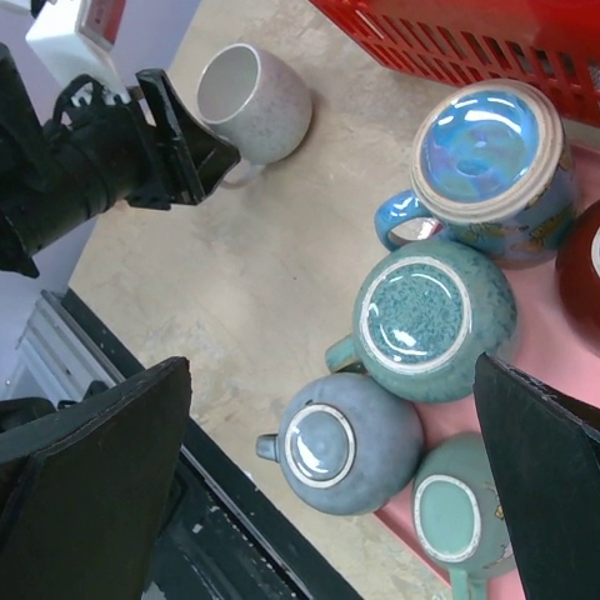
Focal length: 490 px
For the small green mug at [459, 525] to get to the white cup, it must be dragged across the image to the left.
Comparing the pink tray at [554, 355] and the small teal mug at [434, 306], the object at the greater distance from the gripper's fingertips is the pink tray.
Toward the white cup, the pink tray at [554, 355] must move in the image in this vertical direction: up.
For the small teal mug at [434, 306] versus the small green mug at [459, 525] in the camera frame, the vertical direction is up.
